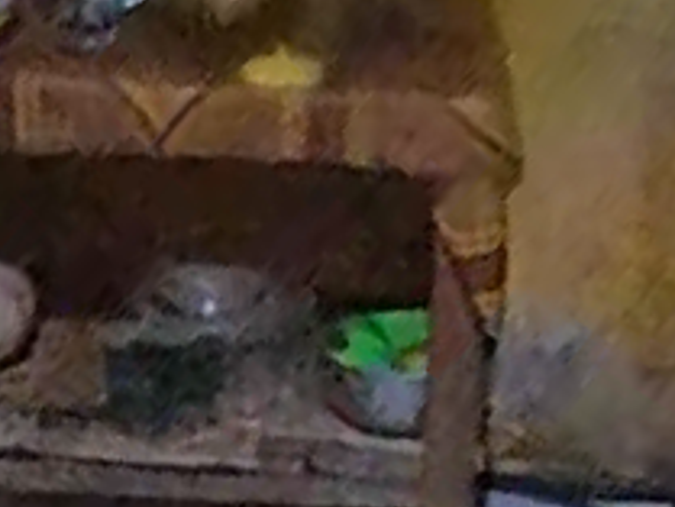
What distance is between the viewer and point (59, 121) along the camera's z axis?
170.4 centimetres

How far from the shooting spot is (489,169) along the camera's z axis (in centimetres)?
170.0

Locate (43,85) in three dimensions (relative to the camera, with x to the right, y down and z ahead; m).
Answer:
(-0.282, -0.161, 1.716)

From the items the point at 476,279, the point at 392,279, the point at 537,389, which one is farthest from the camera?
the point at 537,389

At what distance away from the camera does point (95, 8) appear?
6.114 feet

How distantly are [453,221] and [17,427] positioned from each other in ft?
1.57

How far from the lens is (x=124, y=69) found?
1.61 meters

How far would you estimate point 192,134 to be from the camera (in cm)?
176.7

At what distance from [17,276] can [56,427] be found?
11.14 inches

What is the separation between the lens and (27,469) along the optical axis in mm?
1778

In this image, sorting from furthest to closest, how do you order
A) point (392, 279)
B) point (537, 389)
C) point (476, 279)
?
point (537, 389) → point (392, 279) → point (476, 279)

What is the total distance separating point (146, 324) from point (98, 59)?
0.39 meters

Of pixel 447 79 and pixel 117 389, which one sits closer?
pixel 447 79

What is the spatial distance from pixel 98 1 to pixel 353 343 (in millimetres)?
442

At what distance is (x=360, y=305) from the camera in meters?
1.97

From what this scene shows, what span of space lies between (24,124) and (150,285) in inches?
10.13

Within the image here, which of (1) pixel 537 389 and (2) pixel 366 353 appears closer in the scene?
(2) pixel 366 353

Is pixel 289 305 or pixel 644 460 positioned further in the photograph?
pixel 644 460

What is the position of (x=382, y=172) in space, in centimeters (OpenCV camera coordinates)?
(4.6, -8.3, 186.0)

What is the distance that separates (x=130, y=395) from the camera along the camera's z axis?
196.8 cm

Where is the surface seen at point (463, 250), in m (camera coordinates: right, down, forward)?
(0.123, -0.003, 1.765)

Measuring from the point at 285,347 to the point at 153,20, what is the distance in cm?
36.1

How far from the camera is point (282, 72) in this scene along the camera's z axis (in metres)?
1.74
